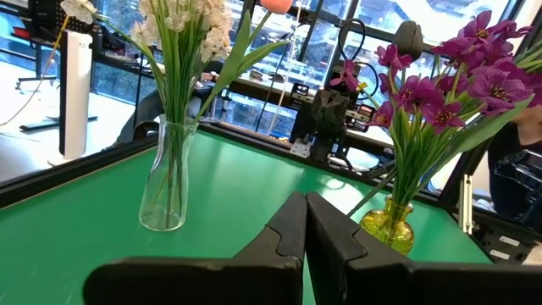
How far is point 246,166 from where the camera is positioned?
25.06 inches

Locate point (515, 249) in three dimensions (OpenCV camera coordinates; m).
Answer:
(0.645, 0.251, 0.723)

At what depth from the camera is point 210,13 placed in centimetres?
26.9

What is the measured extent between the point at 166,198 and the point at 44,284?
0.137 metres

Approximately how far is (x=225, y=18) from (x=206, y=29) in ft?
0.077

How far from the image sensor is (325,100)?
623mm

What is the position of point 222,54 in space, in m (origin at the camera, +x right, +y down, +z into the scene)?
(-0.057, -0.113, 0.308)

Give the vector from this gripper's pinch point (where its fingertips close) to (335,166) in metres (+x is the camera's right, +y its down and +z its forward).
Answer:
(0.166, 0.013, 0.665)

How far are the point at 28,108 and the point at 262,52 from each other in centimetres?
348.8

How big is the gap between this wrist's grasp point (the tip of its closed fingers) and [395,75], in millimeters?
223

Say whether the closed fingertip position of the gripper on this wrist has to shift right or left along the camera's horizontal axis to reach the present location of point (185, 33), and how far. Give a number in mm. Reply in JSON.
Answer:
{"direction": "left", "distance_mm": 97}

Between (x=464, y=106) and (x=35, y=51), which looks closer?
(x=464, y=106)

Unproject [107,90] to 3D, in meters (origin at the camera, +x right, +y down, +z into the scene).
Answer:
(-2.105, -0.823, 3.446)

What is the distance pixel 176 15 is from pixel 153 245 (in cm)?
25.5

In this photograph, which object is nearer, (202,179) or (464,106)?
(464,106)

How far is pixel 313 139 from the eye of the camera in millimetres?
862

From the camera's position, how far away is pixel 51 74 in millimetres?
3248

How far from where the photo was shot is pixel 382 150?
1.088 meters

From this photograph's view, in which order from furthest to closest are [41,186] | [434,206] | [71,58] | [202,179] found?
[71,58] > [434,206] > [202,179] > [41,186]

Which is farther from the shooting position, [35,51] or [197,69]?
[35,51]

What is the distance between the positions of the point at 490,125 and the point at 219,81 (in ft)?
0.918

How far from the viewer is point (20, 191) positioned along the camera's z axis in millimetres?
330

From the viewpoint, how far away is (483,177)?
2.672ft

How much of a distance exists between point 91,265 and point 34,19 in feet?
8.387

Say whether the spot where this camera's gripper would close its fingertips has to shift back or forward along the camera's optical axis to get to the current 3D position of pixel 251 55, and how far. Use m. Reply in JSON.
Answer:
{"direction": "forward", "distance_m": 0.188}

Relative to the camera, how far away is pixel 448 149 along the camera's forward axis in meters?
0.281

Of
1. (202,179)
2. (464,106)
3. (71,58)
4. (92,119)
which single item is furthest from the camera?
(92,119)
